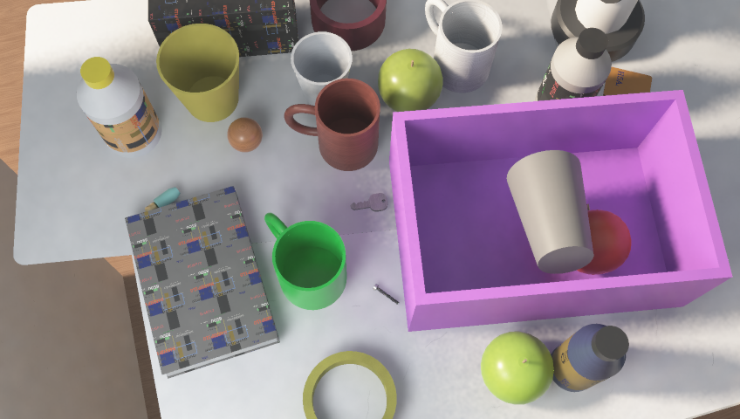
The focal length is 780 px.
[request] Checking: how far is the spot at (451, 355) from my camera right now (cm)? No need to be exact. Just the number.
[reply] 83
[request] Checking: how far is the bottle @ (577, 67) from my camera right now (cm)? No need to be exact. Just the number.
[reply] 82
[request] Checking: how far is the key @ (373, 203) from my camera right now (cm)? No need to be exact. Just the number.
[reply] 88
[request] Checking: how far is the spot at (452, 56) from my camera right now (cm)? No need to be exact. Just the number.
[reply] 87
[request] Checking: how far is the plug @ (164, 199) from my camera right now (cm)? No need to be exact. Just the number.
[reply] 87
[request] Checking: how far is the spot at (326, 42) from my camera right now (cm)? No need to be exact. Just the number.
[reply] 89
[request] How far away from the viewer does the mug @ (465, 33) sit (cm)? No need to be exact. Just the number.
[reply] 94
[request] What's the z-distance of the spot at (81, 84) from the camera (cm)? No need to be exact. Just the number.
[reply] 81
